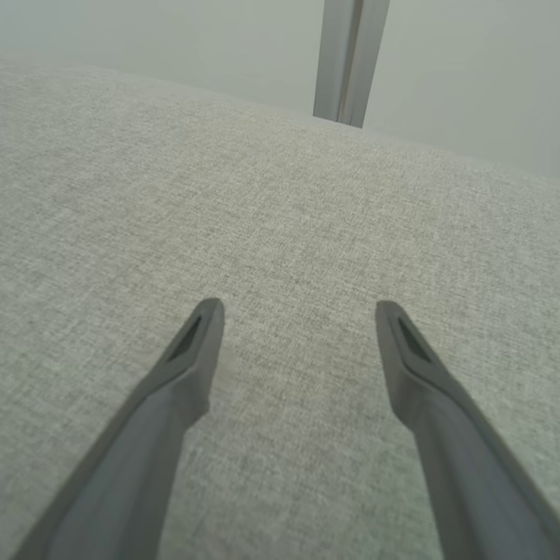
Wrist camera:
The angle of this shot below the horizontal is 45°.
